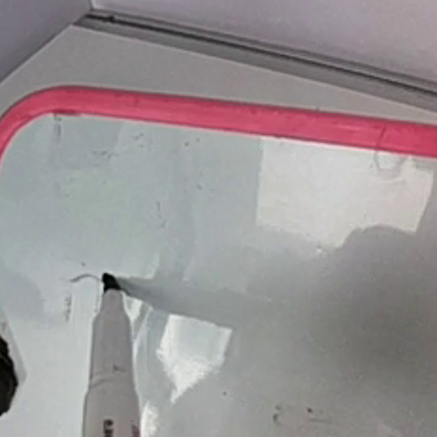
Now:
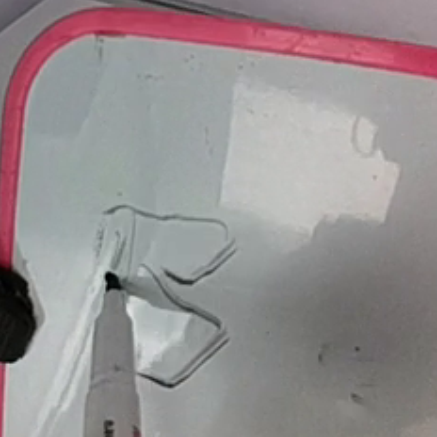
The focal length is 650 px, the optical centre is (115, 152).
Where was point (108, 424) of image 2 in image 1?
on the gripper
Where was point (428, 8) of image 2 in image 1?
out of view
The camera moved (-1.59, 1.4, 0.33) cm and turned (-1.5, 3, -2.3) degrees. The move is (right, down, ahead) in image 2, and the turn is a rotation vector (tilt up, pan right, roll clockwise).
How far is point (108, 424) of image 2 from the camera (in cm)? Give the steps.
Match in image 1: it moves with the camera, so can't triangulate
Estimated depth ≈ 9.8 cm
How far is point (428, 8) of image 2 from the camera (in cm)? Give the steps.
Match in image 1: out of view, so can't triangulate
Estimated depth ≈ 50.6 cm
